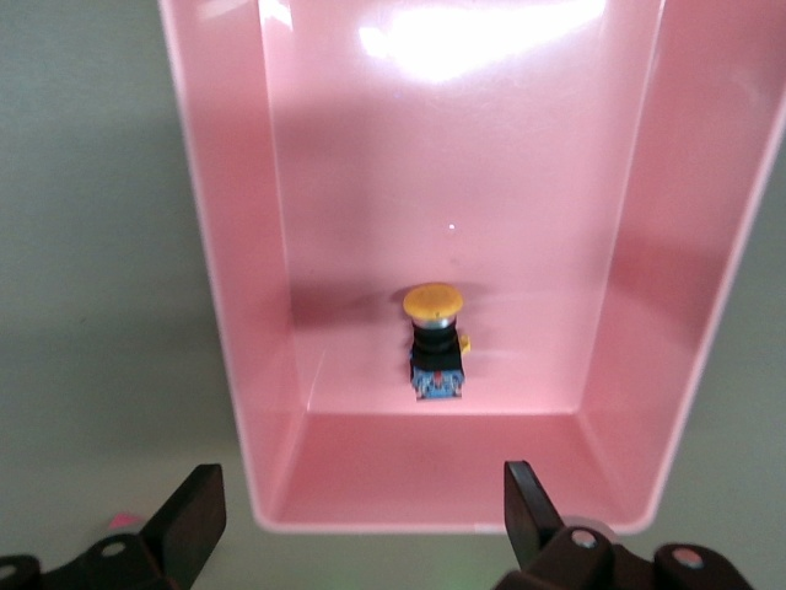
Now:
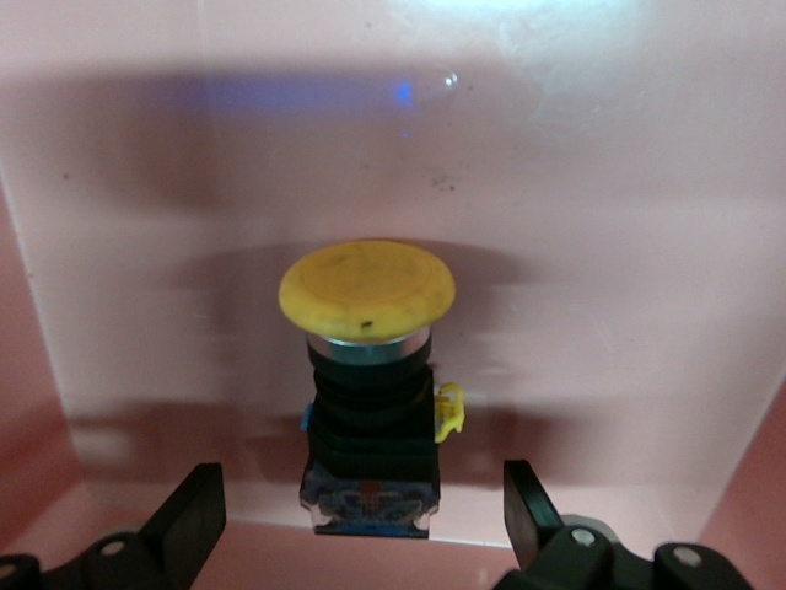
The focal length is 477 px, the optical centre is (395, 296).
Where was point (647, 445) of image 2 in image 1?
[547, 355]
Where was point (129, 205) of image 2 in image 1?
[339, 278]
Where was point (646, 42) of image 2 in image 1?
[518, 214]
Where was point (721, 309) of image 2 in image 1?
[563, 297]
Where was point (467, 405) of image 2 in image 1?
[471, 344]
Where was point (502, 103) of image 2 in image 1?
[474, 235]
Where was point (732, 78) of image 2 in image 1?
[548, 222]
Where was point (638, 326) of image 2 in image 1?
[534, 306]
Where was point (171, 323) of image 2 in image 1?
[350, 322]
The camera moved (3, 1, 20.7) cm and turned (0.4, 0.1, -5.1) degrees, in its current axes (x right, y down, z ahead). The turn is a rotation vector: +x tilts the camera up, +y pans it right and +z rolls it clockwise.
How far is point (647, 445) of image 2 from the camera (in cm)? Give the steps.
Same point in image 1: (547, 355)
Lens distortion: small
Without the rotation = (547, 355) rotated by (-0.4, -0.1, 5.1) degrees = (540, 372)
Shift in x = 540 - 647 = -107 px
Pixels from centre = 540 - 395 = 145 px
Depth = (focal length * move right - pixels from centre * move ahead) / shift = (477 * 3 - 145 * 20.7) / (-107) = (1431 - 3001.5) / (-107) = -1570.5 / (-107) = 14.7 cm
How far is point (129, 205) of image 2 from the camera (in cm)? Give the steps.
Same point in image 1: (339, 278)
Lens distortion: small
Without the rotation = (339, 278) rotated by (-0.4, -0.1, 5.1) degrees = (340, 276)
Shift in x = 340 - 129 = 211 px
Pixels from centre = 340 - 395 = -55 px
Depth = (focal length * move right - pixels from centre * move ahead) / shift = (477 * 3 - (-55) * 20.7) / 211 = (1431 - (-1138.5)) / 211 = 2569.5 / 211 = 12.2 cm
